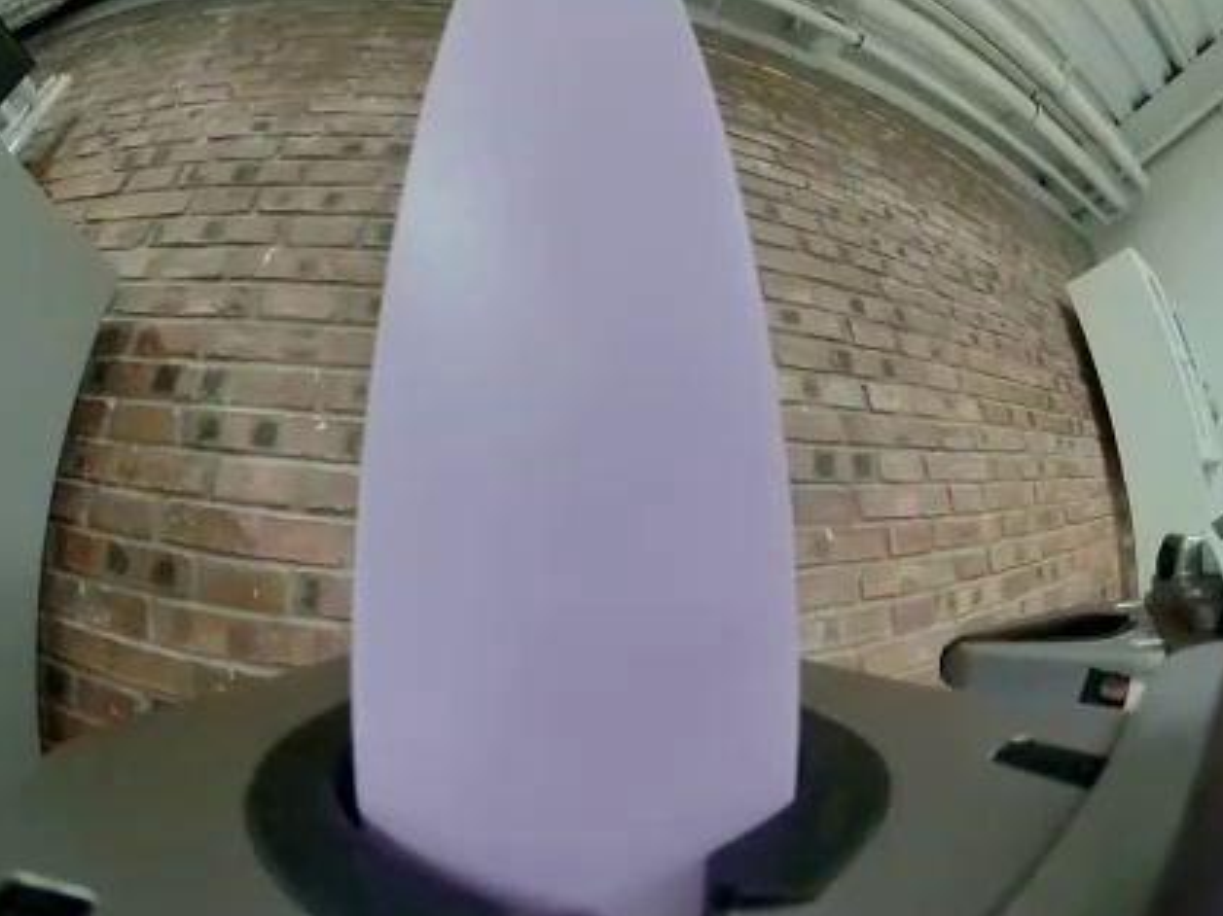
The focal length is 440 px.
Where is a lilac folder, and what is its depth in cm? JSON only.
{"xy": [576, 544], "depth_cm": 6.0}
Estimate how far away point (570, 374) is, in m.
0.066
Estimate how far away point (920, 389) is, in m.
0.703
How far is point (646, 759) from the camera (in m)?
0.052
